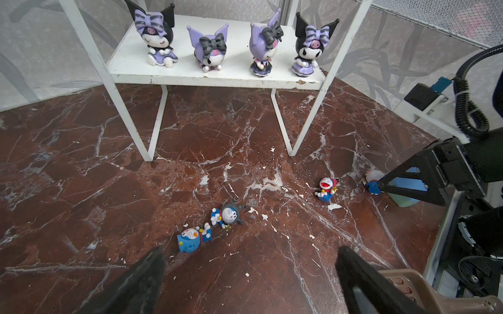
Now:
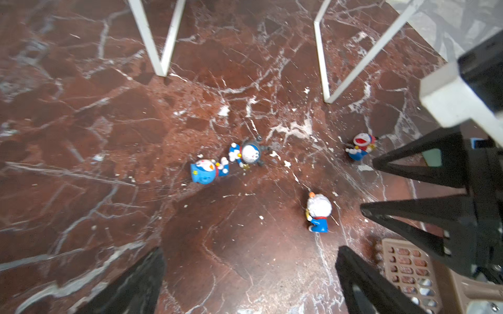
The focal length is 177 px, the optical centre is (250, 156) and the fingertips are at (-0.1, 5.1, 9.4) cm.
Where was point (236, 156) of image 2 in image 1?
[217, 220]
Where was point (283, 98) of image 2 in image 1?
[254, 159]
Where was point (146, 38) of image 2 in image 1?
[132, 132]
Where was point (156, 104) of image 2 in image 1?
[145, 186]
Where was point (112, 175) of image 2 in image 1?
[104, 261]
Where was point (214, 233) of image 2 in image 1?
[204, 301]
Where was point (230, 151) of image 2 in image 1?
[212, 216]
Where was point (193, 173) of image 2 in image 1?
[179, 243]
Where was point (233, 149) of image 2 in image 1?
[213, 213]
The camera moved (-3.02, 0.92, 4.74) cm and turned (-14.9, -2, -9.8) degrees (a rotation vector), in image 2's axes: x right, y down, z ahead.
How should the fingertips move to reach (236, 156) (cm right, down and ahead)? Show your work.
In image 1: (217, 220)
Lens distortion: small
Corrected for the turn = (217, 220) rotated by (14.9, 2, 9.8) degrees = (219, 166)
Shift in x = 219 - 236 = -17 px
Pixels from centre = 219 - 250 = -31 px
Depth = (focal length * move right - pixels from centre * move ahead) / shift = (177 * (-3.02) - (-31) * 4.74) / (-17) = (-534.54 - (-146.94)) / (-17) = -387.6 / (-17) = 22.8 cm
Right of the camera = (x - centre x) * depth / focal length = (236 - 250) * 22.8 / 177 = -1.8 cm
Down from the camera = (y - centre y) * depth / focal length = (156 - 156) * 22.8 / 177 = 0.0 cm
From the fingertips = (right, down, depth) - fingertips = (-1.8, 0.0, 22.8) - (-0.1, 5.1, 9.4) = (-1.7, -5.1, 13.4) cm
If I closed now, would that point be between the fingertips? no
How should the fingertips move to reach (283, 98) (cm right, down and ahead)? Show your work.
In image 1: (254, 159)
Lens distortion: small
Corrected for the turn = (254, 159) rotated by (14.9, 2, 9.8) degrees = (264, 114)
Shift in x = 264 - 283 = -19 px
Pixels from centre = 264 - 250 = 14 px
Depth = (focal length * move right - pixels from centre * move ahead) / shift = (177 * (-3.02) - 14 * 4.74) / (-19) = (-534.54 - 66.36) / (-19) = -600.9 / (-19) = 31.6 cm
Right of the camera: about 5.9 cm
Down from the camera: about -9.7 cm
From the fingertips = (right, down, depth) - fingertips = (5.9, -9.7, 31.6) - (-0.1, 5.1, 9.4) = (6.0, -14.8, 22.2) cm
If I closed now, would that point be between the fingertips? no
